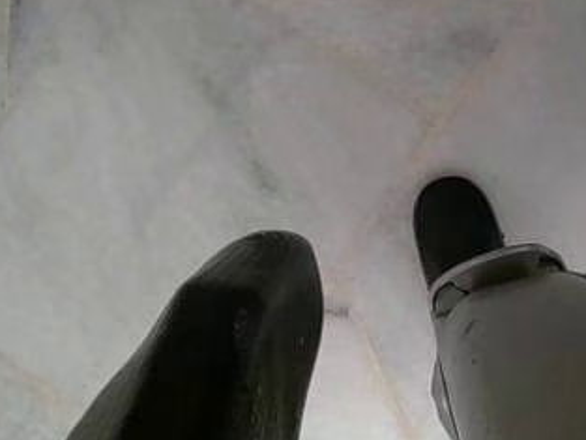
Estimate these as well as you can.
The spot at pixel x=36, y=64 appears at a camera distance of 70 cm.
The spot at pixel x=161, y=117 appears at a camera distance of 68 cm.
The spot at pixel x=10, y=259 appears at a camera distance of 72 cm.
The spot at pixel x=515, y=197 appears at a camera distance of 63 cm.
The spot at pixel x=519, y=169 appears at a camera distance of 63 cm.
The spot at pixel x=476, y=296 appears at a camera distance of 36 cm.
